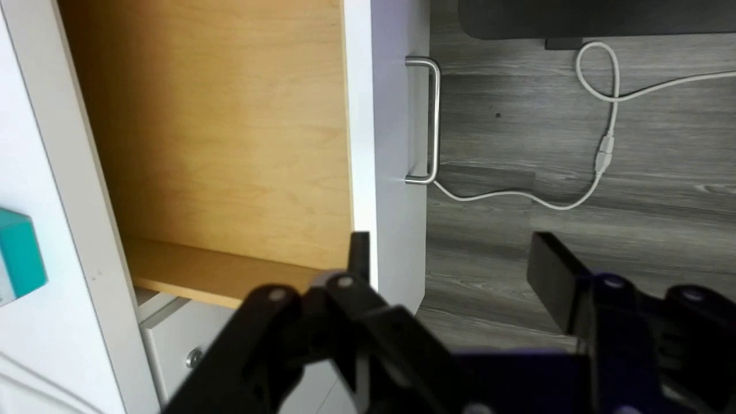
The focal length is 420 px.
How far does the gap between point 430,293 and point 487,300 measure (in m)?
0.165

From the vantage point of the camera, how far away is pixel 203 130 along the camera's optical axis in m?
0.477

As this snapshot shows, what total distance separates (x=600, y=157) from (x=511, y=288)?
1.374 ft

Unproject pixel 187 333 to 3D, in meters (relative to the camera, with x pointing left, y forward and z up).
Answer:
(0.224, 0.516, -0.152)

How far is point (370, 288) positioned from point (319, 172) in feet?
1.095

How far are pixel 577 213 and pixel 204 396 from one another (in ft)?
3.635

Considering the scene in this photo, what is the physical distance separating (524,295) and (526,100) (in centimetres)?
53.2

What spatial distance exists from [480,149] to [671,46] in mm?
434

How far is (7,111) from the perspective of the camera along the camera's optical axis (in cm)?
34.8

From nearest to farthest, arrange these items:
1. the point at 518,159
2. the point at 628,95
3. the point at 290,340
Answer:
the point at 290,340 < the point at 628,95 < the point at 518,159

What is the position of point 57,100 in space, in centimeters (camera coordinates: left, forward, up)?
(26.2, 35.4, 9.1)

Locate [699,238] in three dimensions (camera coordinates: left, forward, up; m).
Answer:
(-0.764, 0.981, -0.068)

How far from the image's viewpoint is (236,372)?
8.7 cm

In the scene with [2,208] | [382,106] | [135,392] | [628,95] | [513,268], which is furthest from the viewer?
[513,268]

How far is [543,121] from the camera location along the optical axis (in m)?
0.998

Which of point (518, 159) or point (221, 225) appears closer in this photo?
point (221, 225)

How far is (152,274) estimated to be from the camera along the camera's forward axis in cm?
48.7

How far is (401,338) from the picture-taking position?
0.297ft

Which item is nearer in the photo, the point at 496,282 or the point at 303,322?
the point at 303,322

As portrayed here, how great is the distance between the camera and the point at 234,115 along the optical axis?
455 millimetres

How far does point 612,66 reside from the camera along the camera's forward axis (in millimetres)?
916

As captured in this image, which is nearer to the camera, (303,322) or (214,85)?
(303,322)

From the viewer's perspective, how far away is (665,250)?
101.3 cm
